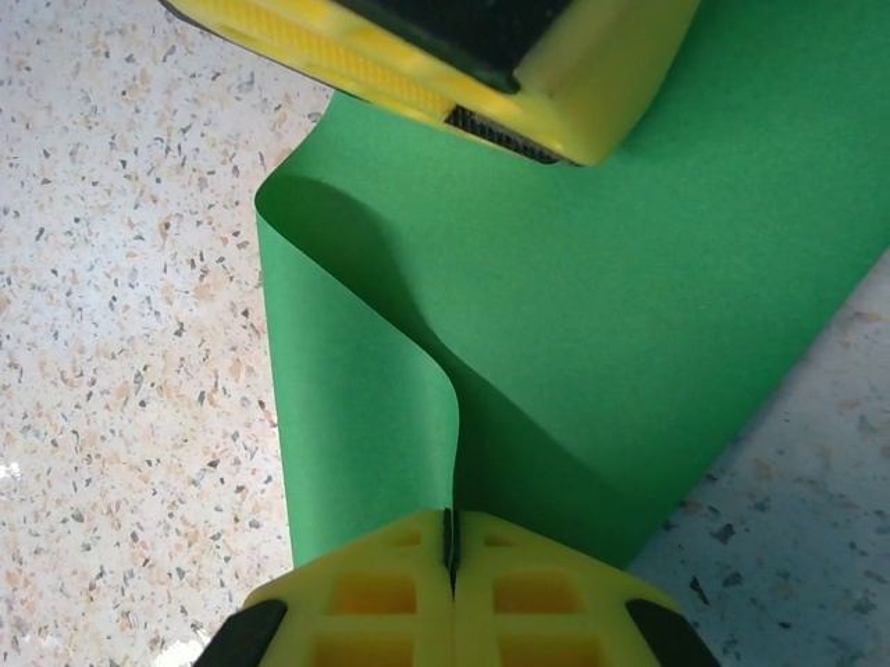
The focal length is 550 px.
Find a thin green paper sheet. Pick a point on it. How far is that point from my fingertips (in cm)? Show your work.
Where the fingertips would meet: at (455, 541), depth ≈ 9.3 cm
Thin green paper sheet: at (607, 316), depth ≈ 8.9 cm
Ahead = object depth - fingertip depth = 8.9 - 9.3 = -0.4 cm
Right of the fingertips ≈ 2.5 cm
Down from the fingertips ≈ -3.8 cm
Straight-line distance = √(ahead² + right² + down²) = √((-0.4)² + 2.5² + (-3.8)²) = 4.6 cm
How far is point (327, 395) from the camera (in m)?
0.106
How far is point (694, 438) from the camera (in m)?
0.085
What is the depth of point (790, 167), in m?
0.080
